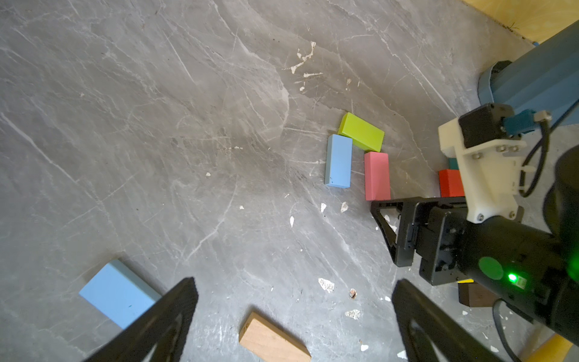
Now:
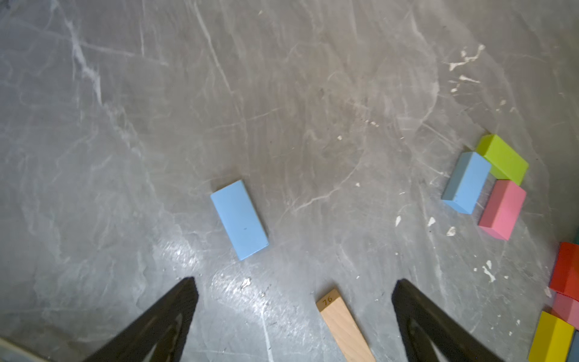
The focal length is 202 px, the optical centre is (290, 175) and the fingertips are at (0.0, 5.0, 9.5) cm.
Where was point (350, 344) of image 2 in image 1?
[279, 355]
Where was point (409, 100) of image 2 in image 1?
[264, 113]
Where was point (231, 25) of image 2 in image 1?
[53, 119]
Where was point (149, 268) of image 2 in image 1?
out of view
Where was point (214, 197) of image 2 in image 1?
[84, 292]
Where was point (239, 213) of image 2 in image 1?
[118, 294]
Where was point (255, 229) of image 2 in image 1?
[141, 300]
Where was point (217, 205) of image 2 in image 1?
[90, 298]
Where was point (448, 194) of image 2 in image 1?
[326, 178]
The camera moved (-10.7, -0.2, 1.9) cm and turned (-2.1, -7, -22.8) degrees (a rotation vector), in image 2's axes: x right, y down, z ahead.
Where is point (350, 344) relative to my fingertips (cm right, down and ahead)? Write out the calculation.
In image 1: (279, 355)
Lens distortion: small
Corrected for the turn = (279, 355) rotated by (2.1, 7, 22.8) degrees = (239, 326)
Shift in x = 239 - 350 = -111 px
Pixels from centre = 239 - 290 = -51 px
Depth = (focal length · move right - pixels from centre · move ahead) / shift = (202 · (-10.7) - (-51) · 1.9) / (-111) = (-2161.4 - (-96.9)) / (-111) = -2064.5 / (-111) = 18.6 cm
Right of the camera ≈ 5.5 cm
Down from the camera ≈ 14.6 cm
Offset = (right, down, depth) - fingertips = (5.5, 14.6, 18.6) - (0.0, 5.0, 9.5) = (5.5, 9.6, 9.1) cm
Between the fingers? no
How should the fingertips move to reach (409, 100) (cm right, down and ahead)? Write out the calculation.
In image 1: (264, 113)
Lens distortion: small
Corrected for the turn = (264, 113) rotated by (2.1, 7, 22.8) degrees = (316, 105)
Shift in x = 316 - 409 = -93 px
Pixels from centre = 316 - 290 = 26 px
Depth = (focal length · move right - pixels from centre · move ahead) / shift = (202 · (-10.7) - 26 · 1.9) / (-93) = (-2161.4 - 49.4) / (-93) = -2210.8 / (-93) = 23.8 cm
Right of the camera ≈ 14.0 cm
Down from the camera ≈ -8.3 cm
Offset = (right, down, depth) - fingertips = (14.0, -8.3, 23.8) - (0.0, 5.0, 9.5) = (14.0, -13.3, 14.3) cm
Between the fingers? no
